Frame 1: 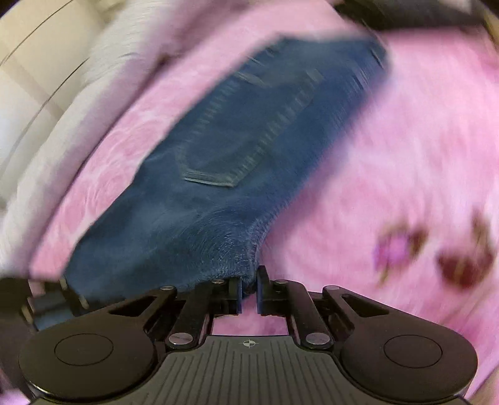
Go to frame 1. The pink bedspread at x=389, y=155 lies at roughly 16 cm from the camera.
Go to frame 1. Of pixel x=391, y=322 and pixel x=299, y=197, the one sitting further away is pixel x=299, y=197.
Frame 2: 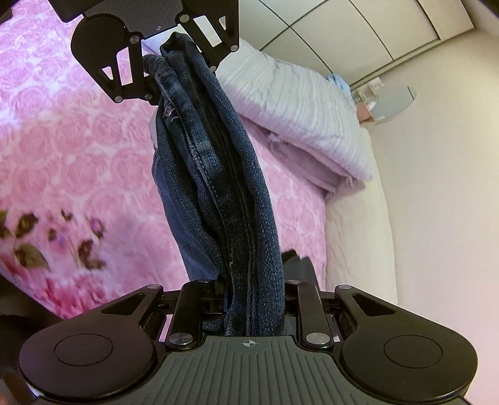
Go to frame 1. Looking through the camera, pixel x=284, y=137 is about 18 cm away.
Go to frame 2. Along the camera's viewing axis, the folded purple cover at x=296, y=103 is 76 cm out.
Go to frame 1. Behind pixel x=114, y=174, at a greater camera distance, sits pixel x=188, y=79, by 6 cm.
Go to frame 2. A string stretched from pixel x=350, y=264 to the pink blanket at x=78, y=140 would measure 92 cm.
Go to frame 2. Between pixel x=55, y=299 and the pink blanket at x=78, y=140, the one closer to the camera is pixel x=55, y=299.
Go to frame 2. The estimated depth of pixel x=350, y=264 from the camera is 78 cm.
